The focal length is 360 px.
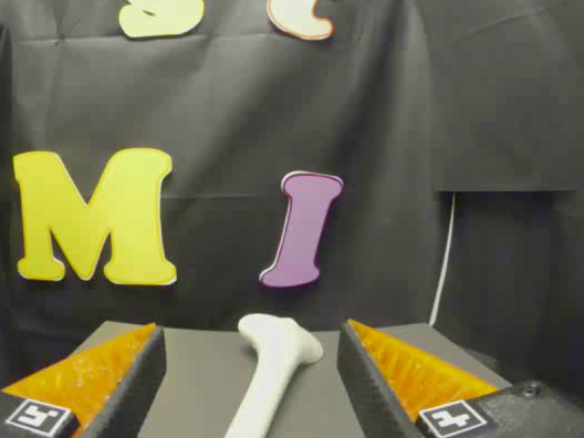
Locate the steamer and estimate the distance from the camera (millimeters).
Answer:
(267,388), 307 millimeters

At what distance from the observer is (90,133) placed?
0.599 metres

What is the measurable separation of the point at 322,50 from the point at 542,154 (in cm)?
50.7

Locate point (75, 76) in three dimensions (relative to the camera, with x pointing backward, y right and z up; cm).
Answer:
(-57.3, -43.9, 32.7)

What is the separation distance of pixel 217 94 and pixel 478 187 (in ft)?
1.816

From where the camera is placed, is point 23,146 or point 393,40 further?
point 393,40

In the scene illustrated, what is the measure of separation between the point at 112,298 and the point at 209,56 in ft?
2.013

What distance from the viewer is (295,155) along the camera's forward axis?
2.312 ft

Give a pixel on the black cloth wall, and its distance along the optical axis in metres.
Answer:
(538,62), 0.437 metres

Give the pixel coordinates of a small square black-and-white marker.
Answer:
(39, 417)

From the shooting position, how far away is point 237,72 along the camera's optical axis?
655 mm

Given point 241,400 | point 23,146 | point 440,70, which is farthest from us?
point 440,70

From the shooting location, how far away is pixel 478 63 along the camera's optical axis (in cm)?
56.5

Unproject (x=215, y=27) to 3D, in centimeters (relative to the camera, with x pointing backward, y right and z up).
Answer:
(-63.7, -15.5, 46.3)

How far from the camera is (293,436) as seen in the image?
0.260 m

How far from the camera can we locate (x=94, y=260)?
63.5 cm

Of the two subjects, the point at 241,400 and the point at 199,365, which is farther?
the point at 199,365

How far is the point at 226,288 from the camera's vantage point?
0.722 metres

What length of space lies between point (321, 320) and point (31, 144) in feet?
2.496

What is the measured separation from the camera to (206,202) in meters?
0.682
